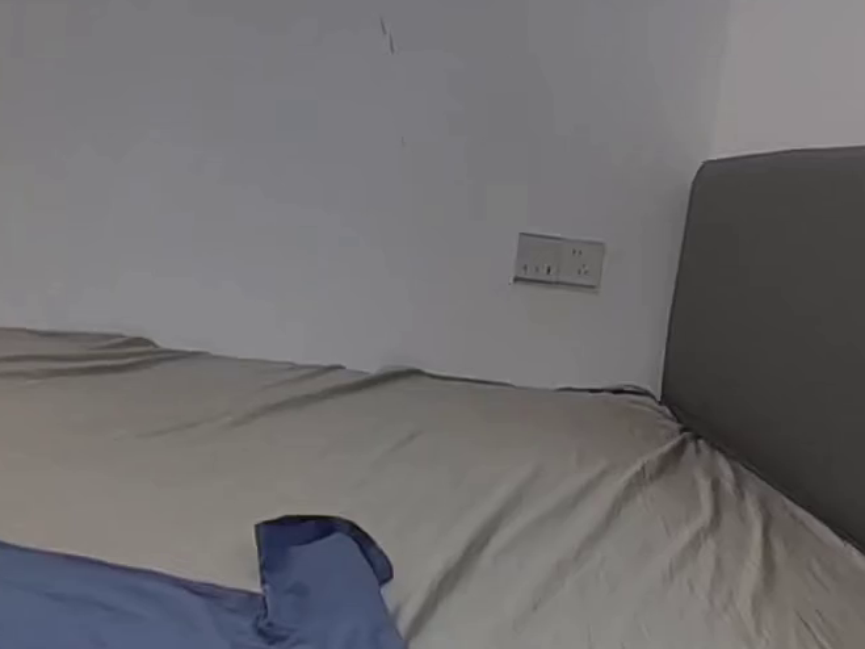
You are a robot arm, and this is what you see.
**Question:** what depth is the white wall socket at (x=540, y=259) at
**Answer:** roughly 145.7 cm

